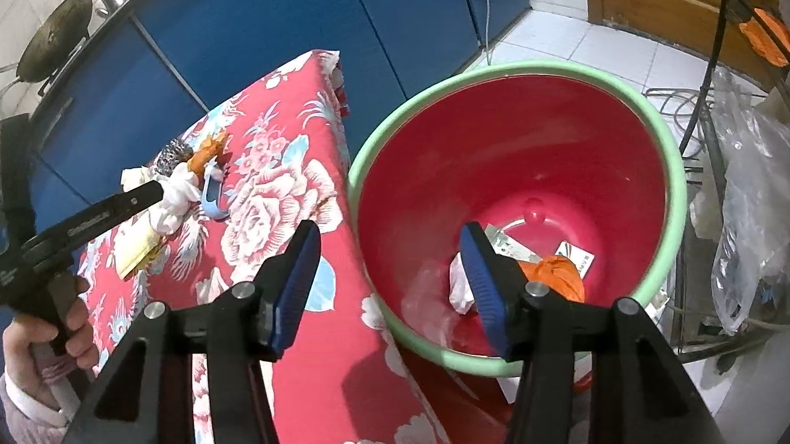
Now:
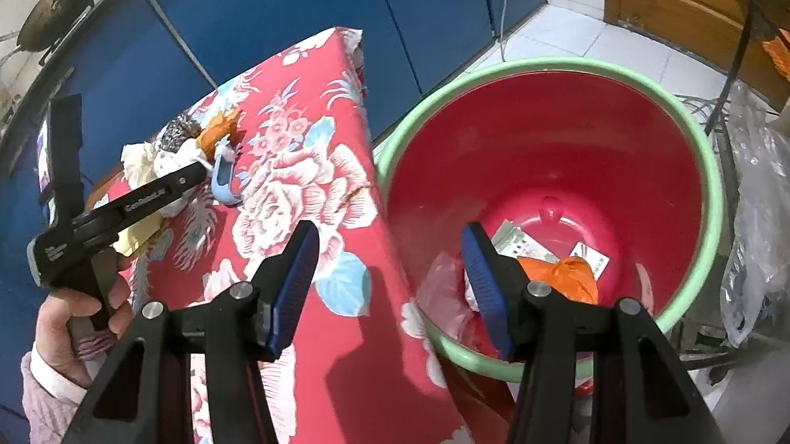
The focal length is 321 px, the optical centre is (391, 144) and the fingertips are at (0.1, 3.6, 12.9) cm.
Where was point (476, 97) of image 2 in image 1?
[443, 106]
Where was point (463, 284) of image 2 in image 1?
[449, 288]
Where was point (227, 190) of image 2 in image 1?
[215, 206]
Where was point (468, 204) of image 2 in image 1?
[453, 210]
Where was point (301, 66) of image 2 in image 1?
[281, 89]
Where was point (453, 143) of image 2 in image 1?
[426, 152]
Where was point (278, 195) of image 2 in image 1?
[259, 208]
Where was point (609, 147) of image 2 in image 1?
[584, 147]
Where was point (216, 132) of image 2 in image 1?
[204, 154]
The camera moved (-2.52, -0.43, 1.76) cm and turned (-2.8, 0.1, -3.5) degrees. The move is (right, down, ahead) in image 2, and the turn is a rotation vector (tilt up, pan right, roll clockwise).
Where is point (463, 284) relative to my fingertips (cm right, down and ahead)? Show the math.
In image 1: (449, 288)
Lens distortion: too large to triangulate
Depth ≈ 34.4 cm
Right of the camera ≈ 8.5 cm
Down from the camera ≈ 16.4 cm
Offset = (right, down, depth) - fingertips = (8.5, 16.4, 34.4) - (0.1, 3.6, 12.9) = (8.4, 12.8, 21.5) cm
Between the fingers? no
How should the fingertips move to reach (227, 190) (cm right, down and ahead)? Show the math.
In image 1: (215, 206)
Lens distortion: too large to triangulate
Depth ≈ 22.2 cm
Right of the camera ≈ -12.7 cm
Down from the camera ≈ 3.5 cm
Offset = (right, down, depth) - fingertips = (-12.7, 3.5, 22.2) - (0.1, 3.6, 12.9) = (-12.8, -0.1, 9.3) cm
Between the fingers? no
